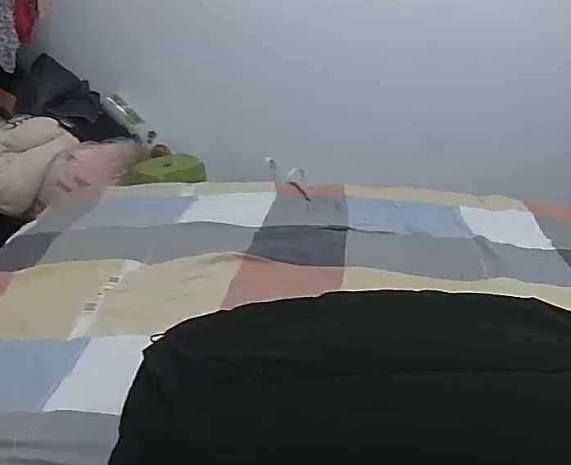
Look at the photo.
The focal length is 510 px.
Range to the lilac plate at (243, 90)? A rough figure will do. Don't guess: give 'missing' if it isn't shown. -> missing
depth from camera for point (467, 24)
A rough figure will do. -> 1.7 m.
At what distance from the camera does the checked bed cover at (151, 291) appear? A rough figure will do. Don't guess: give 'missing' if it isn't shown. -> 0.7 m.
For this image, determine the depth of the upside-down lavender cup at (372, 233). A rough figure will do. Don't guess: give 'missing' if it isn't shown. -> missing
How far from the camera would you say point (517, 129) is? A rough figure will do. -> 1.9 m.
